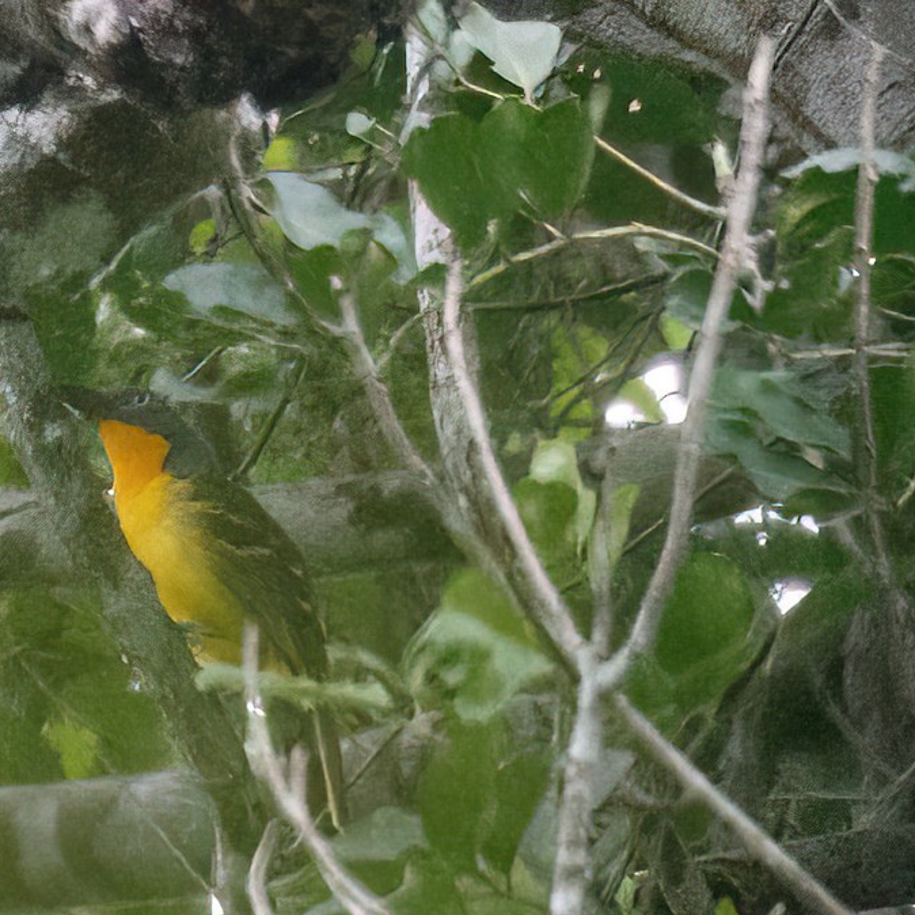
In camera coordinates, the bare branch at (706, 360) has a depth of 60.0 cm.
